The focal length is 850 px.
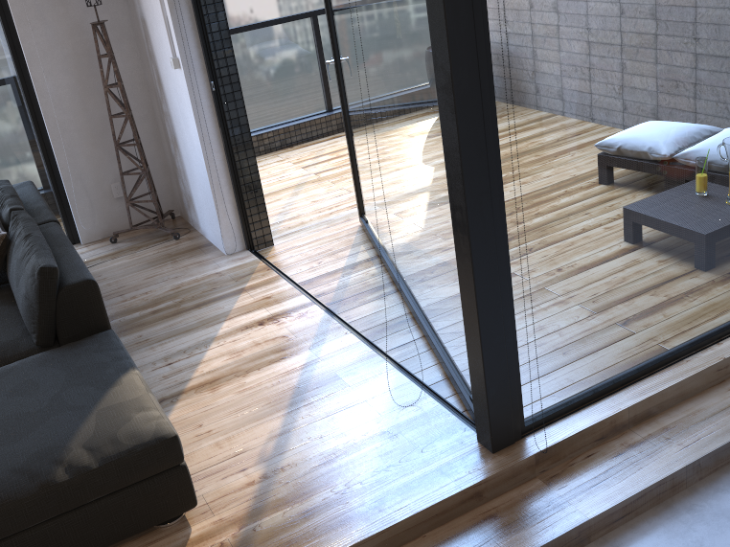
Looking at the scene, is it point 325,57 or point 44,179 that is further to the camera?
point 325,57

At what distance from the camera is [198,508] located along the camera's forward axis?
3027mm

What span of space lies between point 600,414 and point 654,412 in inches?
10.1

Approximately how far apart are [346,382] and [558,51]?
5.45 feet

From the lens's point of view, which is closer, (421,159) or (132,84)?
(421,159)

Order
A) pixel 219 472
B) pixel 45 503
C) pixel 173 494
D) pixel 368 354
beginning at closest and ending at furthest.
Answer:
pixel 45 503, pixel 173 494, pixel 219 472, pixel 368 354

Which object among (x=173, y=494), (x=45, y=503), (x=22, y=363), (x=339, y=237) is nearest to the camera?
(x=45, y=503)

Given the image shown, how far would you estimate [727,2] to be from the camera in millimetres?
2977

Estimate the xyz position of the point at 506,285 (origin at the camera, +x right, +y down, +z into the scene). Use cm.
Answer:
(47, 4, 285)

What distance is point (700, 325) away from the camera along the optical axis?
345cm

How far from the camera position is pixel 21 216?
416cm

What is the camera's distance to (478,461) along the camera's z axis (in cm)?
303

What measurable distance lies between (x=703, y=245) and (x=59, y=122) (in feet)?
13.1

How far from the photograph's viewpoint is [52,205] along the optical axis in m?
5.64

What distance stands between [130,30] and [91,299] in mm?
2516

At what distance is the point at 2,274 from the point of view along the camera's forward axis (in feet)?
14.5

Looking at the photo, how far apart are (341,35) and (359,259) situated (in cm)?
125

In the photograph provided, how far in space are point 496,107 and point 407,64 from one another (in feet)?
1.99

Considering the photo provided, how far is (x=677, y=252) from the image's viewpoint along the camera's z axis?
10.7ft

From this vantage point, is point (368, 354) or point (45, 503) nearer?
point (45, 503)

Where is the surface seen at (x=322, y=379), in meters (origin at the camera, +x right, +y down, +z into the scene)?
(-0.18, 0.46, 3.69)

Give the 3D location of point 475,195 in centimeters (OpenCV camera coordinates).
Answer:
(35, -24, 266)

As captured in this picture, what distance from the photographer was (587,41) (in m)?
2.74
